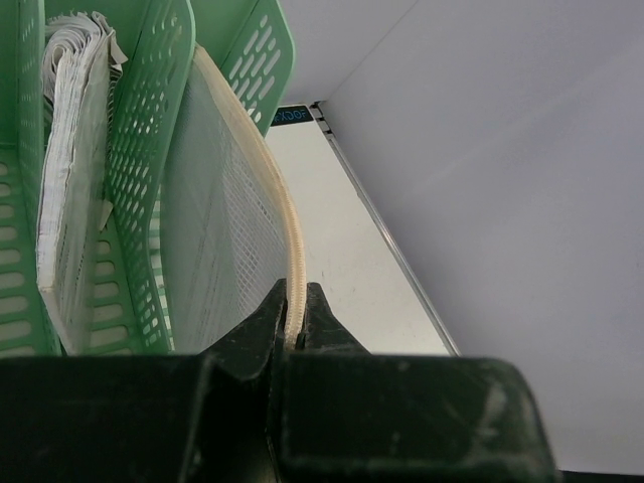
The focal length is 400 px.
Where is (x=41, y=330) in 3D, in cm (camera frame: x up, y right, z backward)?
(-7.9, -25.3, -36.2)

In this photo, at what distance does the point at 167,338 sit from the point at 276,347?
29.8cm

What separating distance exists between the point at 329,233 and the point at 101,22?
0.443m

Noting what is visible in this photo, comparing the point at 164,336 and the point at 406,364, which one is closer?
the point at 406,364

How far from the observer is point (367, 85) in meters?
0.701

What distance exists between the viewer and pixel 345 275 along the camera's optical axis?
0.613 metres

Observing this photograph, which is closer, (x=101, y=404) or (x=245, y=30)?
(x=101, y=404)

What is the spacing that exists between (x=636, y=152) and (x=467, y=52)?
10.25 inches

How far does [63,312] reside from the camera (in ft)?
0.694

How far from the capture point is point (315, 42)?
567 millimetres

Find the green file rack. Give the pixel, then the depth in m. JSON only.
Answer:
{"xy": [151, 151], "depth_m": 0.320}

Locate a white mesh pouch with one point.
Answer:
[226,231]

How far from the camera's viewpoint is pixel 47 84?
208 mm

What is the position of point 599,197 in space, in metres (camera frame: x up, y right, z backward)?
(0.064, 0.386, -0.529)

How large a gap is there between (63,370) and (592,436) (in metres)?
0.828

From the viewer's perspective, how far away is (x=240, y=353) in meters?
0.081

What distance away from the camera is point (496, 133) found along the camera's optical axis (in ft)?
1.928

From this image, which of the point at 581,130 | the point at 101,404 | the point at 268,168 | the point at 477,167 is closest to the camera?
the point at 101,404

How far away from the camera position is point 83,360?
34mm
